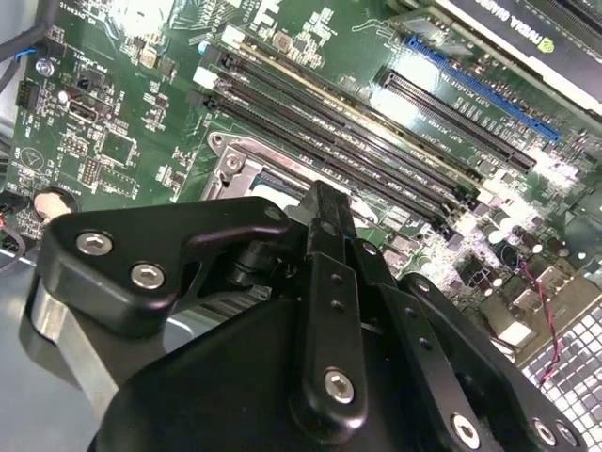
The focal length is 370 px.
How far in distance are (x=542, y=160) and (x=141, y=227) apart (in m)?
0.21

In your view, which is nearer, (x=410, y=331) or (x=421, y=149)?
(x=410, y=331)

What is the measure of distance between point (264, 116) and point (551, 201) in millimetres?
167

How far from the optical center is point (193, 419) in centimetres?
5.4

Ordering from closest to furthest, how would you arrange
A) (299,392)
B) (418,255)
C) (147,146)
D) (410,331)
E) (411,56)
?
(299,392) < (410,331) < (411,56) < (147,146) < (418,255)

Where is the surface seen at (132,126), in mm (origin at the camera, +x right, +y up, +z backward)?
(-88, 51, -194)

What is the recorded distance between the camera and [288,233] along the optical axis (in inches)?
4.52

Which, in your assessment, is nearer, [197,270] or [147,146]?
[197,270]

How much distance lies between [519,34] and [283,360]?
0.372 feet

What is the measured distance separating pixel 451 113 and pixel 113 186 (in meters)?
0.18

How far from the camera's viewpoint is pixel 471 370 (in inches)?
3.80

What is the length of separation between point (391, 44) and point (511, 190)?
0.10 m

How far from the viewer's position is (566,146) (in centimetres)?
19.5

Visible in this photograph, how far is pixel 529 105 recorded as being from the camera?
147mm

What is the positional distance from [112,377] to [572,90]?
146 mm

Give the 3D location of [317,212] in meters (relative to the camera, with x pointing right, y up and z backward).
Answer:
(0.007, 0.004, -0.137)

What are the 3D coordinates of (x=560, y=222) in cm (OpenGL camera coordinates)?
(15.2, 0.1, -21.5)

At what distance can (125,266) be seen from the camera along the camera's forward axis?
2.73 inches

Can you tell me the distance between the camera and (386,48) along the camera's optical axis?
175 mm

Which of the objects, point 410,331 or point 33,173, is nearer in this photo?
point 410,331

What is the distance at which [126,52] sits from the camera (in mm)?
178

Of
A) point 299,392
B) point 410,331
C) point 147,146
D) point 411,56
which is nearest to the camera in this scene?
point 299,392

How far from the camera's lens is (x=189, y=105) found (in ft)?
0.62
